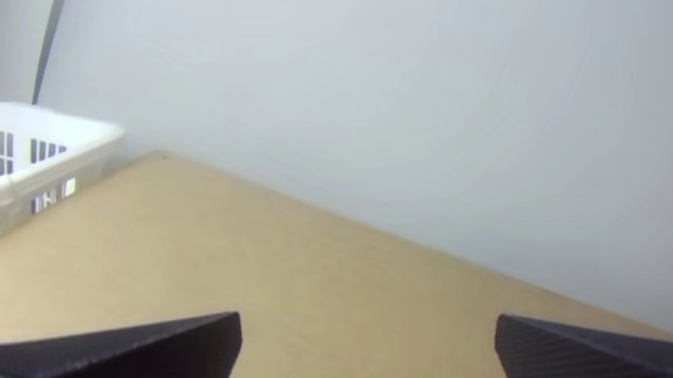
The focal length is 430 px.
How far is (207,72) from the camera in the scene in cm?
65.6

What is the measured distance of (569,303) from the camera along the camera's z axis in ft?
1.804

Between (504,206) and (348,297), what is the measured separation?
1.299ft

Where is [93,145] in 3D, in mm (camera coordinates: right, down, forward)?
(-269, -52, 424)

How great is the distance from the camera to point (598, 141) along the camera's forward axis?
2.039 ft

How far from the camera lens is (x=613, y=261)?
67.7 cm

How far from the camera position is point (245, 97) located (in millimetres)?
660

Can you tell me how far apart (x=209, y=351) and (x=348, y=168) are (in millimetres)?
593

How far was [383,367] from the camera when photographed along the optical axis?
0.994ft

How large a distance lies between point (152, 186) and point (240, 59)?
11.24 inches

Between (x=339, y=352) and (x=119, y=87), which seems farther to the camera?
(x=119, y=87)

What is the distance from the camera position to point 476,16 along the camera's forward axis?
1.947 feet

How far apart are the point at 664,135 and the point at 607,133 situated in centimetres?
13.0

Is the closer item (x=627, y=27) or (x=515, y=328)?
(x=515, y=328)

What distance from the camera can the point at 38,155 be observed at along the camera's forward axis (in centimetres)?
49.2

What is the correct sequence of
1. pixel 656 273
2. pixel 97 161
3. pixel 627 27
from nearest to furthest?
pixel 97 161, pixel 627 27, pixel 656 273

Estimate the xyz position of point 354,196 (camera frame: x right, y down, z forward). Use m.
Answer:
(0.029, 0.012, 0.686)

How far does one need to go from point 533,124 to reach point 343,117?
29.8cm

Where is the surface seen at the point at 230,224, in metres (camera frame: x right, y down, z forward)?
(-0.108, 0.035, 0.431)

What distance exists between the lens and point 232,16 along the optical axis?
630mm

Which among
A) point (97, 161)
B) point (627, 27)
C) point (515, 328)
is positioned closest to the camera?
point (515, 328)

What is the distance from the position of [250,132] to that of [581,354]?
0.646 metres
